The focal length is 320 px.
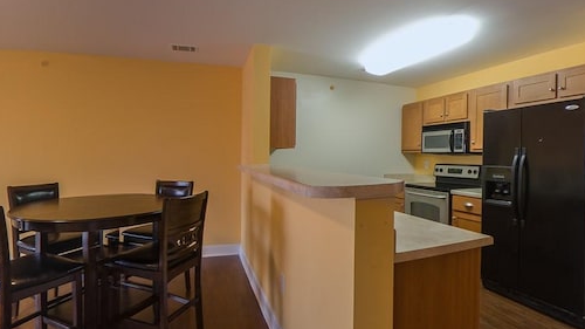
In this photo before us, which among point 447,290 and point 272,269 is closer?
point 447,290

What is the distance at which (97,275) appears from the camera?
78.8 inches

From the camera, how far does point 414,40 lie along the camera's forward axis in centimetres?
272

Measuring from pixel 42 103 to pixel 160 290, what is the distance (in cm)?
290

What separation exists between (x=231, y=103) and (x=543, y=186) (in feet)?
10.6

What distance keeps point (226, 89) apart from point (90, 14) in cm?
171

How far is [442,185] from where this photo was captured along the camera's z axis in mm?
4208

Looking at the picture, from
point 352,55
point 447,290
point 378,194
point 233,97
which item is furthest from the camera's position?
point 233,97

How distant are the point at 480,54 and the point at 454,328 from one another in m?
2.96

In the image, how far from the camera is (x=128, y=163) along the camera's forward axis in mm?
3716

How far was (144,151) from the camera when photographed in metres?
3.76

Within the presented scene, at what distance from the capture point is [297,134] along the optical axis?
4.32 metres

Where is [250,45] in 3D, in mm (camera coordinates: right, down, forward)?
(-399, -1143, 3069)

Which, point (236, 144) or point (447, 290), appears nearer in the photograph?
point (447, 290)

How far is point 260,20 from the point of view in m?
2.49

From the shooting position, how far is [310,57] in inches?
137

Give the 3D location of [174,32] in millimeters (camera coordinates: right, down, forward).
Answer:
(-1024, -1150, 2786)

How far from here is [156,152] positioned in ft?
12.4

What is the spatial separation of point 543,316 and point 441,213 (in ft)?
4.19

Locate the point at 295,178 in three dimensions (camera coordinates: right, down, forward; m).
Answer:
(0.01, 0.06, 1.40)

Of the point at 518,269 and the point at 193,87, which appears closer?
the point at 518,269

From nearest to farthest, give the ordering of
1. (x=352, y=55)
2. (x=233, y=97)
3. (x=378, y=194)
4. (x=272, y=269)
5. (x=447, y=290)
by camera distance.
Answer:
(x=378, y=194), (x=447, y=290), (x=272, y=269), (x=352, y=55), (x=233, y=97)

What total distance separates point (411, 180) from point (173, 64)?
358 cm
